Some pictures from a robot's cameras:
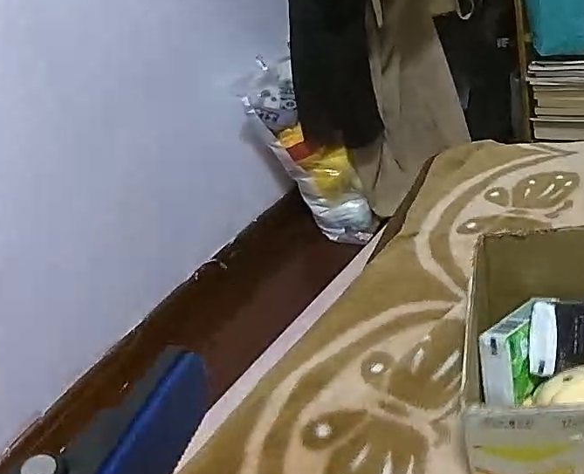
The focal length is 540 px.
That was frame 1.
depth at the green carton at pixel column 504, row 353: 31.1 cm.
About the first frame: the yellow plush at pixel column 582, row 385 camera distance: 25.8 cm.
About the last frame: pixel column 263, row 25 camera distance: 130.2 cm.
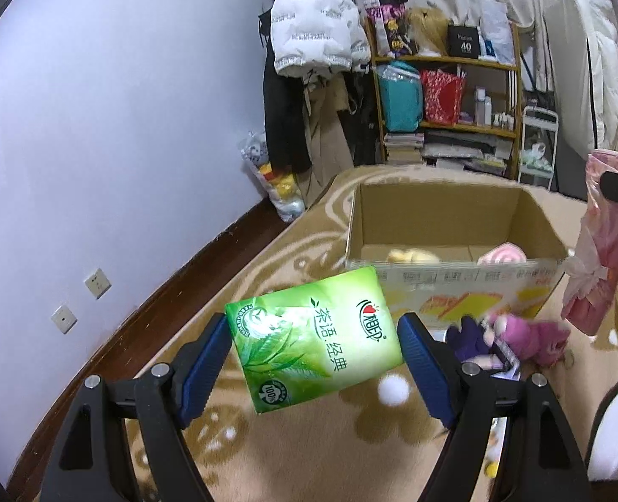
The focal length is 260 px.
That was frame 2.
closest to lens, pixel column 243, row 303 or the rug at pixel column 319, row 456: Pixel column 243, row 303.
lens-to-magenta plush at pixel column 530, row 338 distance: 17.7 cm.
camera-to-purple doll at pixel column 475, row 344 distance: 19.0 cm.
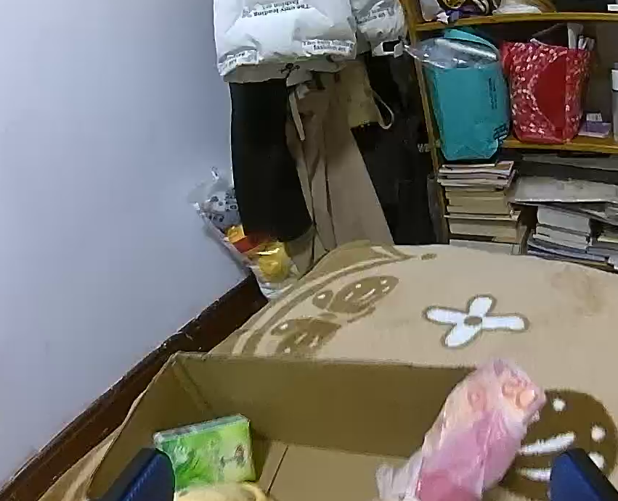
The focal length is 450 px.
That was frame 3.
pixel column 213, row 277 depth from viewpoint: 141.6 cm.
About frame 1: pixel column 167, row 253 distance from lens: 123.9 cm.
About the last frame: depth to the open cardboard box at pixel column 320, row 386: 30.6 cm.
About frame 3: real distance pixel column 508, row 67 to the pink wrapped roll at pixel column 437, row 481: 103.7 cm.
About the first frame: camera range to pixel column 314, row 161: 129.5 cm.
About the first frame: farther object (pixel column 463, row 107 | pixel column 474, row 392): Pixel column 463, row 107.
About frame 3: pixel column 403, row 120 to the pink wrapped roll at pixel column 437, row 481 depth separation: 108.4 cm.
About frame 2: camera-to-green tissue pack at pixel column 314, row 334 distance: 10.8 cm.
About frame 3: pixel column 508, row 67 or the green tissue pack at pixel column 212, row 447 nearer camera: The green tissue pack at pixel column 212, row 447.
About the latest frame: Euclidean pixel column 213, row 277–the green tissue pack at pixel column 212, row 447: 112.7 cm.
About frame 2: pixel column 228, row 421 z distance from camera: 22.0 cm.
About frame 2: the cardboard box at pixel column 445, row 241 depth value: 35.5 cm.
